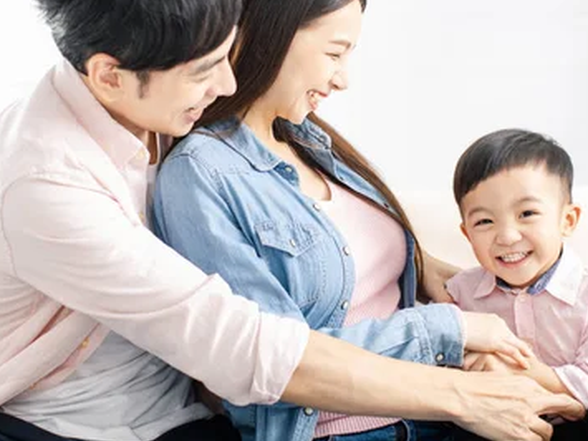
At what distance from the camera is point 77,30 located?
5.08ft

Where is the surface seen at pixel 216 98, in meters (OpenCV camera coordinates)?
(-0.11, -0.18, 1.75)

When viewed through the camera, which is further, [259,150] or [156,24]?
[259,150]

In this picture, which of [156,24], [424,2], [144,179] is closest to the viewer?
[156,24]

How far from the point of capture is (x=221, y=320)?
154cm

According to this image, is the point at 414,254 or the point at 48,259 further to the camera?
the point at 414,254

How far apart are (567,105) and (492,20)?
327mm

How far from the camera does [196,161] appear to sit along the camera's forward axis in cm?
173

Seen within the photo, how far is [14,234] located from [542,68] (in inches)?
83.6

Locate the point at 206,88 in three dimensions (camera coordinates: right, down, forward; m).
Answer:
(-0.12, -0.18, 1.61)

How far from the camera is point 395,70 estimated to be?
3326 mm

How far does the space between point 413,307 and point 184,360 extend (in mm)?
439

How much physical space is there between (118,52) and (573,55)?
208cm

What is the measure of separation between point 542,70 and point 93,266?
6.89 ft

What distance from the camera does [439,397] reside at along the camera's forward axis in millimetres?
1656

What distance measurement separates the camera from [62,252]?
5.07 ft

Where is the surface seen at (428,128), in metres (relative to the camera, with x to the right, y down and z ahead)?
(0.39, -0.26, 3.37)

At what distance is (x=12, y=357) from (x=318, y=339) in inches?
16.8

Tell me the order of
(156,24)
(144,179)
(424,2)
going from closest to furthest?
(156,24) → (144,179) → (424,2)

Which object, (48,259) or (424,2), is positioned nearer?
(48,259)

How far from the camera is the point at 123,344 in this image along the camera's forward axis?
171 centimetres

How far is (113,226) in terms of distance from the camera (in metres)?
1.55

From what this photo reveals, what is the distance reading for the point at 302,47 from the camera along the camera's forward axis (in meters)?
1.77
